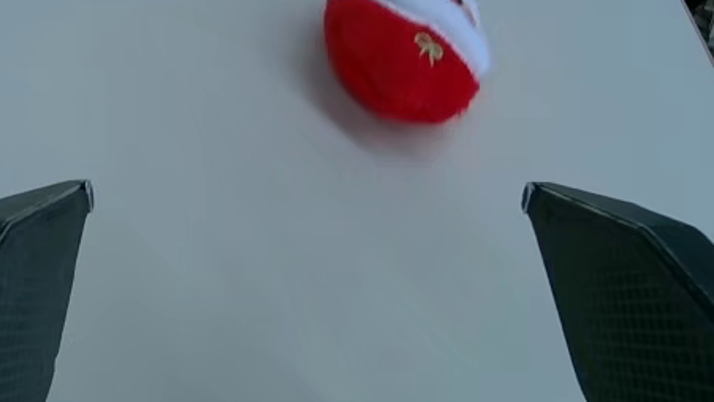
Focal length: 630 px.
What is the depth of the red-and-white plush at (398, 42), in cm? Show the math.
Actual size ≈ 5.3 cm
Endpoints: (330, 61), (480, 21)
Size in the image = √((480 - 330)² + (61 - 21)²) = 155 px
Distance from the camera = focal length × actual size / size in the image = 630 × 5.3 / 155 = 21.5 cm
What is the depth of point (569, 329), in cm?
9.0
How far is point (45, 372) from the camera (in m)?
0.084
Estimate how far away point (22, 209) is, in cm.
7.7
